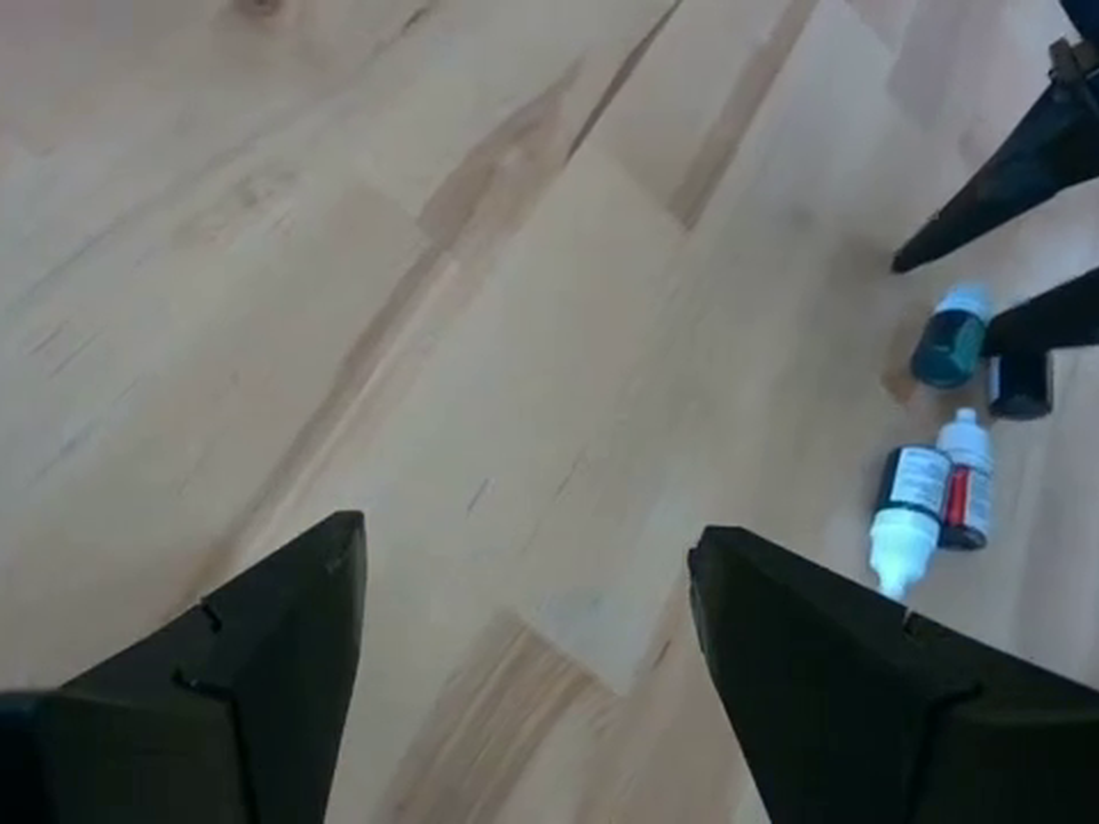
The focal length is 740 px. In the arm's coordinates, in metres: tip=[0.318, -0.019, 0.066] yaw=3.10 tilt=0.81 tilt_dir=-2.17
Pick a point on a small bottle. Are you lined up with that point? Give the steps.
Small bottle: at (916, 468)
Spot straight below the gripper: (382, 584)
Error right in the image ≈ 0.165 m
Error up in the image ≈ 0.040 m
Image right, in the arm's axes = (cos(yaw), sin(yaw)) = (cos(3.10), sin(3.10)) = (-0.999, 0.042)
Image up, in the arm's axes = (-sin(yaw), cos(yaw)) = (-0.042, -0.999)
Move = error right * image right + error up * image up = 0.165 * (-0.999, 0.042) + 0.040 * (-0.042, -0.999) = (-0.167, -0.033) m
New position = tip + move = (0.318, -0.019) + (-0.167, -0.033) = (0.151, -0.052) m
Distance to move = sqrt((-0.167)^2 + (-0.033)^2) = 0.170 m
Lined up (within 0.02 m)? 0.170 >= 0.02, so no
